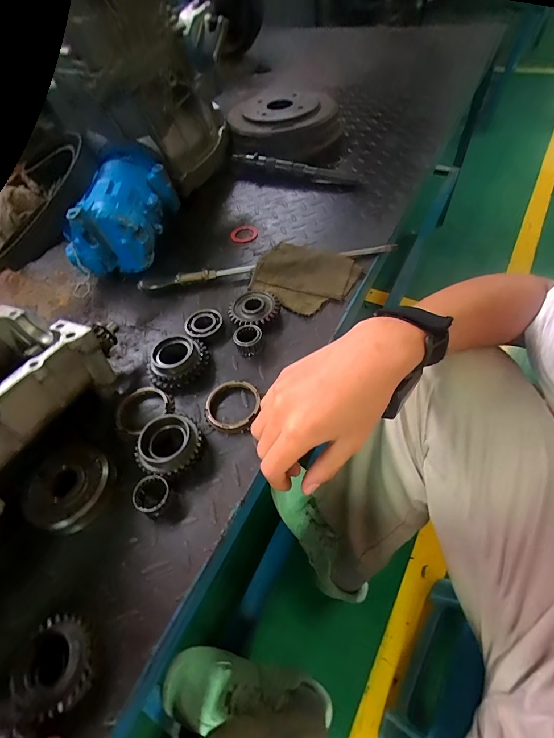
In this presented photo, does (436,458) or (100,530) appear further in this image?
(436,458)

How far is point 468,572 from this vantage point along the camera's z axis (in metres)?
0.398

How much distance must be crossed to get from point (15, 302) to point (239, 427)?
437 millimetres

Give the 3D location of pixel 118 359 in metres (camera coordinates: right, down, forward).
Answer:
(-0.207, -0.012, 0.447)

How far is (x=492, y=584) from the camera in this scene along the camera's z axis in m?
0.374

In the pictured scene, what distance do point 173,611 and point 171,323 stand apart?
332mm

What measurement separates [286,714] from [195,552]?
386mm

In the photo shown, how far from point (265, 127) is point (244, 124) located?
4.6 centimetres

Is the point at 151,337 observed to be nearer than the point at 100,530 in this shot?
No

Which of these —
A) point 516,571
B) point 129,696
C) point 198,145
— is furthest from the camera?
point 198,145

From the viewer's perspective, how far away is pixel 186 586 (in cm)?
28.4

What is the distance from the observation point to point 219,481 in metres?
0.335

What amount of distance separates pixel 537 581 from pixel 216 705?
478 millimetres

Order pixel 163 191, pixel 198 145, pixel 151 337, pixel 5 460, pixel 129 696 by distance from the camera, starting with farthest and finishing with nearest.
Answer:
pixel 198 145
pixel 163 191
pixel 151 337
pixel 5 460
pixel 129 696

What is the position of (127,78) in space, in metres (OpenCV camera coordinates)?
(-0.228, -0.442, 0.521)

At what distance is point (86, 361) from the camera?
0.356 metres

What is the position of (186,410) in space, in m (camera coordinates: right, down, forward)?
(-0.103, 0.047, 0.391)

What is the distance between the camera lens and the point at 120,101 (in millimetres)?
535

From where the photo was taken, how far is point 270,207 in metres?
0.632

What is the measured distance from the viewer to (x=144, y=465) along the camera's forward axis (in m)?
0.331

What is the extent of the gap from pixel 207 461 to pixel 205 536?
0.069 meters

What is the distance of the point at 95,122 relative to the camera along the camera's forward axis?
56.7 centimetres

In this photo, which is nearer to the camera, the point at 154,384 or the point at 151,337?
the point at 154,384
